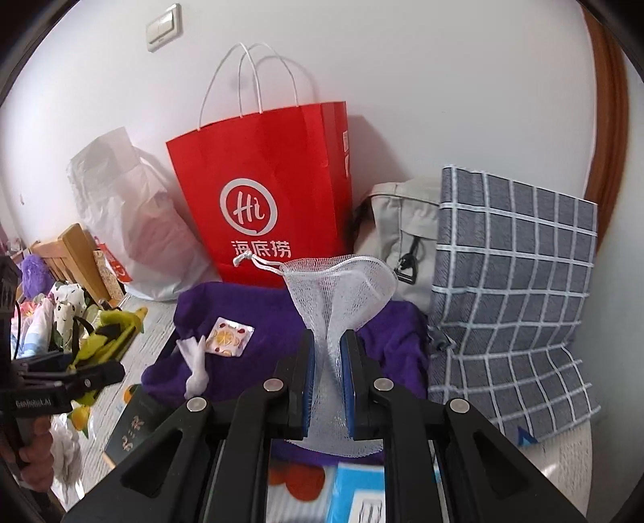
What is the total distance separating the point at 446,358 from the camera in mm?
232

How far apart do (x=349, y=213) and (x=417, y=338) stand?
0.662 ft

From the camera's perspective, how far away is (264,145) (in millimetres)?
244

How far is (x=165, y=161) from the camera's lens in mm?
394

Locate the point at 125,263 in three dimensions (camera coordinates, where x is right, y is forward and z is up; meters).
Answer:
(-0.330, 0.306, 0.016)

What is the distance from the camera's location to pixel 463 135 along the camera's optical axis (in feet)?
0.953

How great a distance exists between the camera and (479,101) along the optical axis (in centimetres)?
24.7

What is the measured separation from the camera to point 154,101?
0.306m

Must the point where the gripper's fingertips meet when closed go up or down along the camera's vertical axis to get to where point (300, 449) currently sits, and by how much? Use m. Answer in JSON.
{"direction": "down", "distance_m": 0.129}

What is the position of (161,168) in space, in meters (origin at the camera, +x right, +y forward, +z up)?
(-0.351, 0.405, 0.222)

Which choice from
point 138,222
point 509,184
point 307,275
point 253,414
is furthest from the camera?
point 138,222

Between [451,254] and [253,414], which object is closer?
[253,414]

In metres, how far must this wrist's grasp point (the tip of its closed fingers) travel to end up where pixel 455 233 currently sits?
0.171

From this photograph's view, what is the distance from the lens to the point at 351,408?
68mm

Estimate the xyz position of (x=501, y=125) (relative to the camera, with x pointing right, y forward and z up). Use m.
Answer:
(0.267, 0.259, 0.228)

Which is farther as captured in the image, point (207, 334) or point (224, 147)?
point (207, 334)

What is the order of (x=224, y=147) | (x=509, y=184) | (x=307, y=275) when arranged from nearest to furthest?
(x=307, y=275) → (x=509, y=184) → (x=224, y=147)

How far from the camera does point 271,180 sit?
0.271 meters

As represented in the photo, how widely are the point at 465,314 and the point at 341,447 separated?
0.201m

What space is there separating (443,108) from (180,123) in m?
0.449

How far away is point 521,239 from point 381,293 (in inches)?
8.14

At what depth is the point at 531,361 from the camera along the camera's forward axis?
0.232 meters

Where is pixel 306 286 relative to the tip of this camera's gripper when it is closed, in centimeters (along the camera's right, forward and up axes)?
(-1.2, 0.4, 2.9)

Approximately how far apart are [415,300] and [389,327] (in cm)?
5.0

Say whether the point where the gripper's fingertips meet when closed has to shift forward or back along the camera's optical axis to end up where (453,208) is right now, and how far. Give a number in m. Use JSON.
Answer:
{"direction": "forward", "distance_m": 0.088}

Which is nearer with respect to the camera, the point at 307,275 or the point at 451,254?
the point at 307,275

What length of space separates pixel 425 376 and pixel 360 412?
0.214 meters
